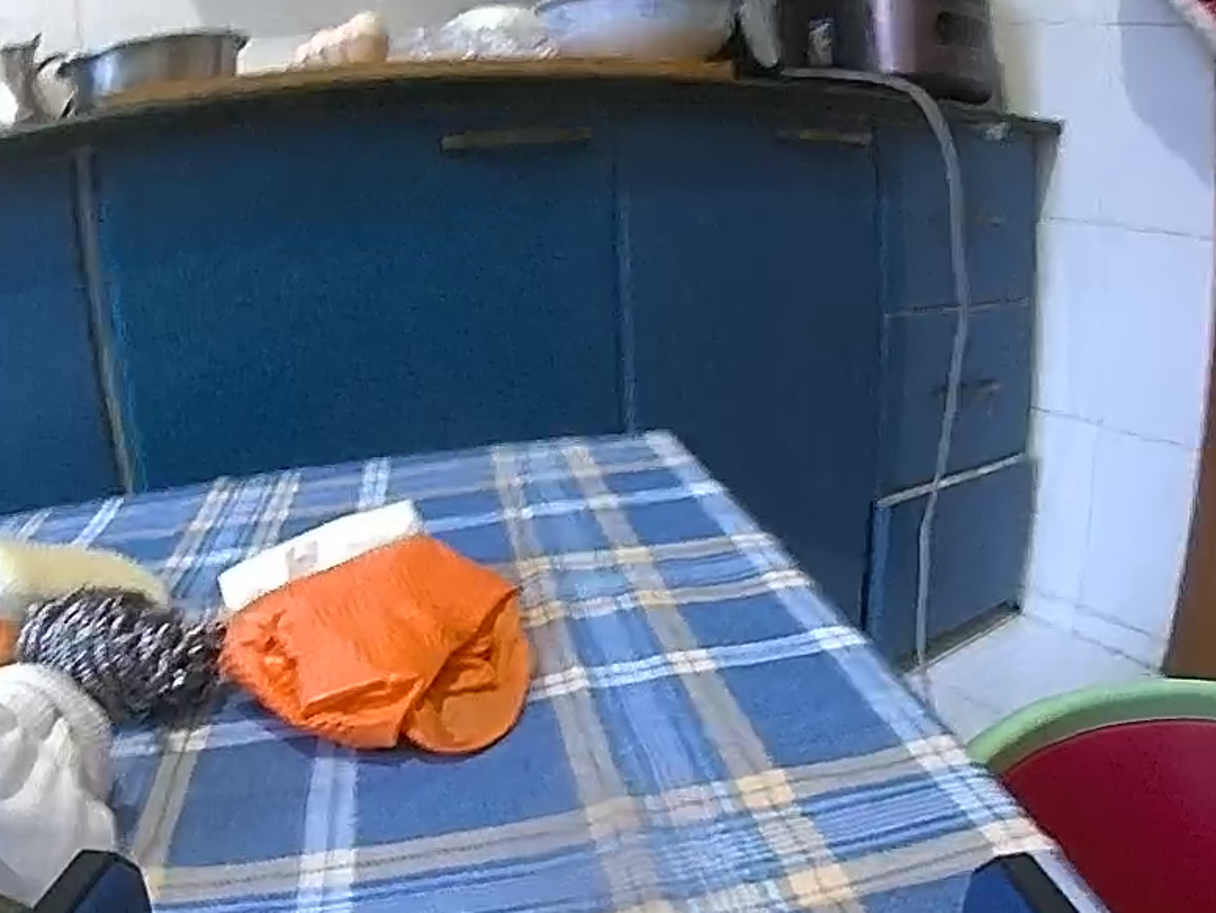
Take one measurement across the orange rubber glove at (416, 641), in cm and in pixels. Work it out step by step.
Actual size ≈ 9.1 cm
Edges: (227, 631), (527, 648)
Size in pixels = √((527 − 227)² + (648 − 631)²) = 300 px
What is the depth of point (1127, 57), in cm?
101.5
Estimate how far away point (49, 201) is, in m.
0.587
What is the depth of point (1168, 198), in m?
1.049
